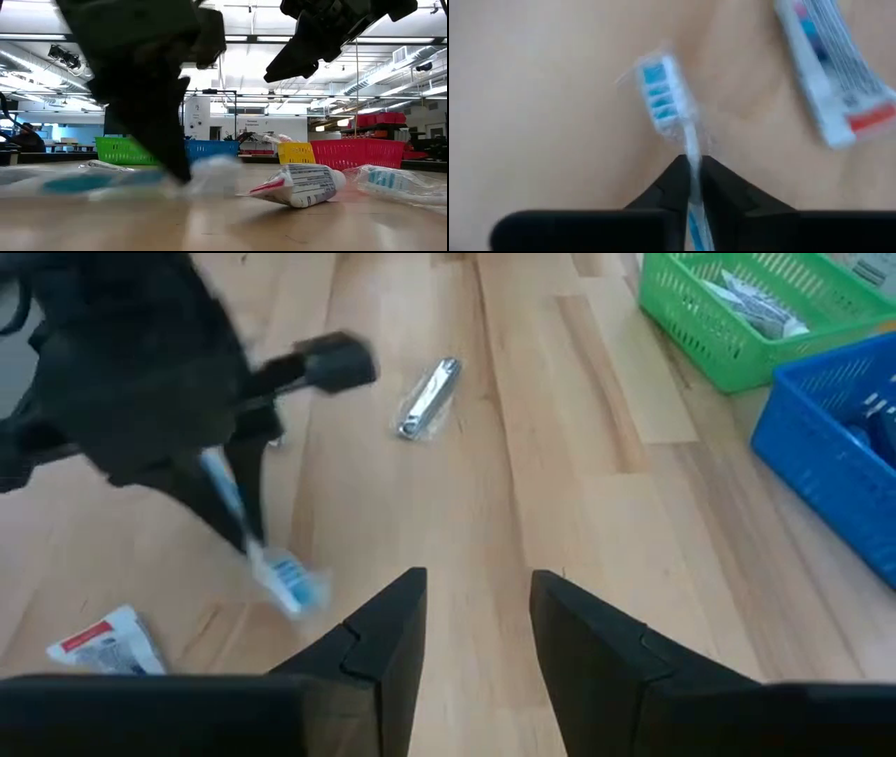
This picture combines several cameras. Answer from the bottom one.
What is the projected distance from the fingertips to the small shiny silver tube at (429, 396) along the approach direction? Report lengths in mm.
230
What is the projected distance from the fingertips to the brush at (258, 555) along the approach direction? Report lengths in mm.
129
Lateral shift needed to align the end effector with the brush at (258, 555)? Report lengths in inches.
4.4 to the left
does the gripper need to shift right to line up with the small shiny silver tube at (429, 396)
No
